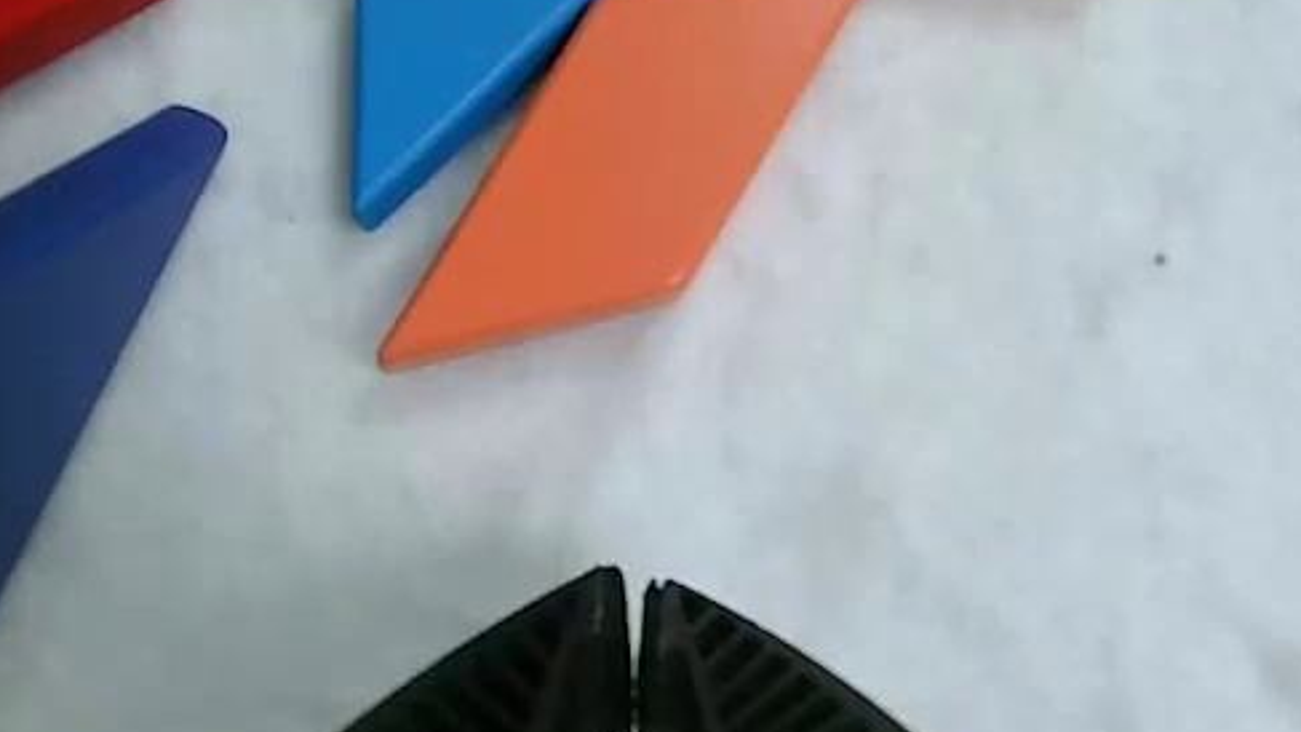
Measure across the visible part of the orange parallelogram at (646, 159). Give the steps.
Physical size ≈ 2.5 cm
Edges: (539, 93), (732, 212)
Apparent size = √((732 − 539)² + (212 − 93)²) = 227 px
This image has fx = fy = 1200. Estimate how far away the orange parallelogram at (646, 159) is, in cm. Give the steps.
Distance = focal length × physical size / apparent size = 1200 × 2.5 / 227 = 13.2 cm
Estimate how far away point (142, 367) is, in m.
0.138
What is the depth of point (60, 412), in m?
0.129
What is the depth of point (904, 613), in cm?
13.8
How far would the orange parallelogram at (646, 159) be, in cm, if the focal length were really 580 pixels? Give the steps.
Distance = focal length × physical size / apparent size = 580 × 2.5 / 227 = 6.4 cm
